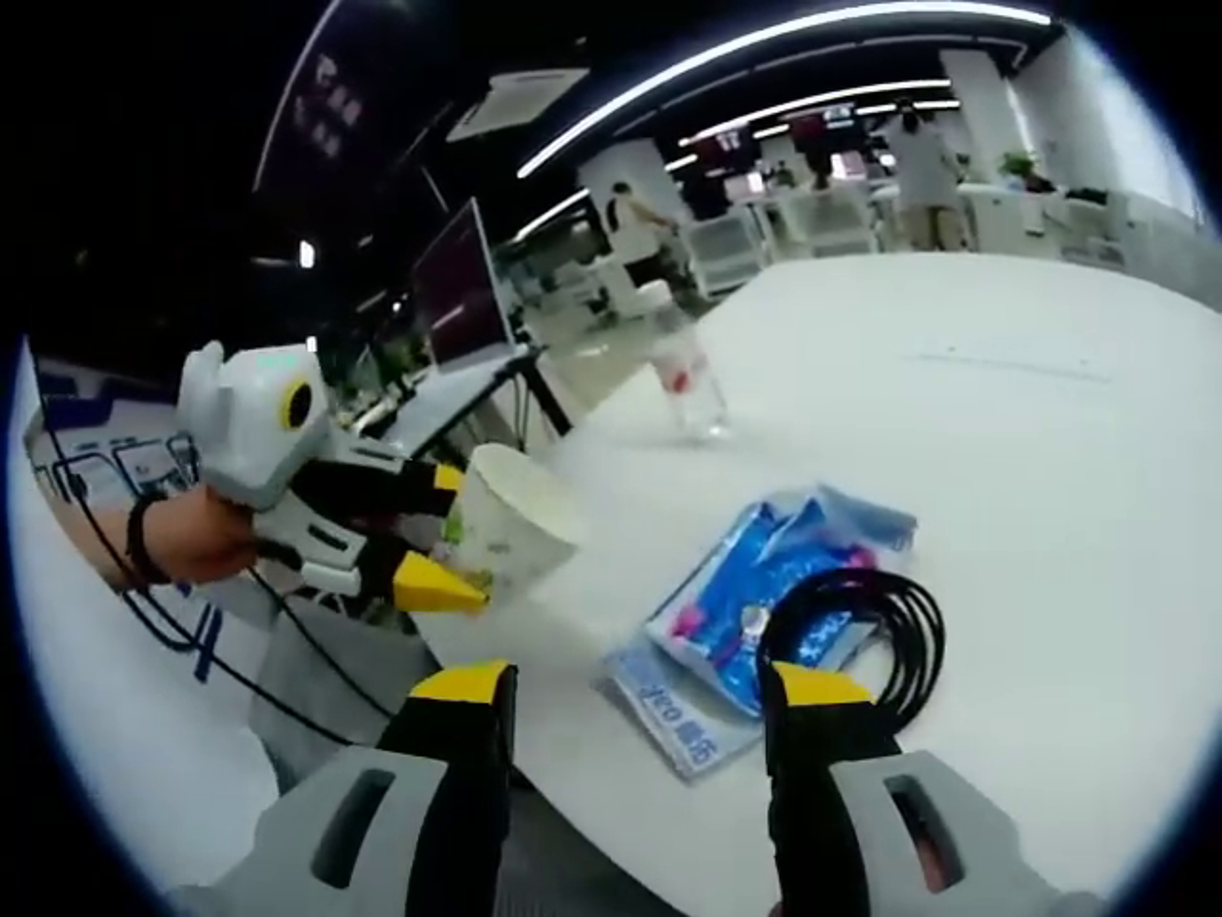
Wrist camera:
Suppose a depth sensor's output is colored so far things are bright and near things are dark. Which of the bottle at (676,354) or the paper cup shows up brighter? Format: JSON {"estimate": "the bottle"}
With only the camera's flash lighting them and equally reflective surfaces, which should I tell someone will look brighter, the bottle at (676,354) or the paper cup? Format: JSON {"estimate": "the paper cup"}
